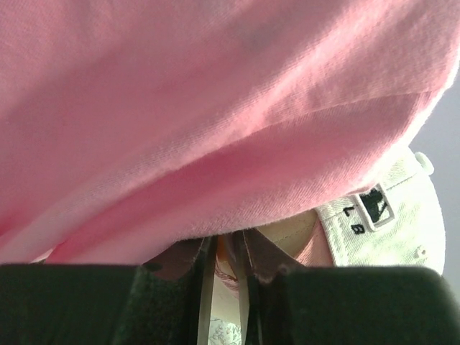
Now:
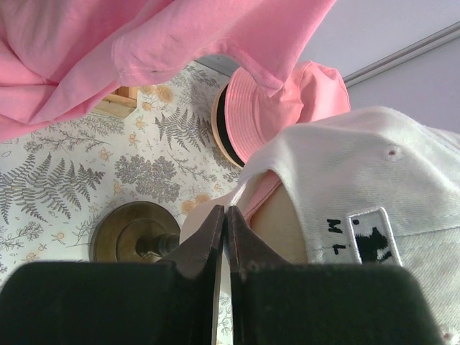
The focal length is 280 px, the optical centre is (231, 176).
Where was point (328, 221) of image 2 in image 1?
moved
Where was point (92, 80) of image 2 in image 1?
out of view
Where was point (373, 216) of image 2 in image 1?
moved
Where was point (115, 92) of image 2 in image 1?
out of view
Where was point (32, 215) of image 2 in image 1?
out of view
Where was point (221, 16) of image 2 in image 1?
hidden
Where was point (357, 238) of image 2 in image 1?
moved
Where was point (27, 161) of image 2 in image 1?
out of view
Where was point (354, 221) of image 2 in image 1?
moved
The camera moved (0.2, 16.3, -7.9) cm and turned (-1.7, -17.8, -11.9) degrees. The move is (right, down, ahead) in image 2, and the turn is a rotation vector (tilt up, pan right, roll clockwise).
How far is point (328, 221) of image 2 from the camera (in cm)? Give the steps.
Same point in image 1: it moved, so can't triangulate
Estimated depth ≈ 11.9 cm
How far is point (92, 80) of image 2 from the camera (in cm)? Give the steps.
Same point in image 1: out of view, so can't triangulate
Estimated depth ≈ 31.5 cm
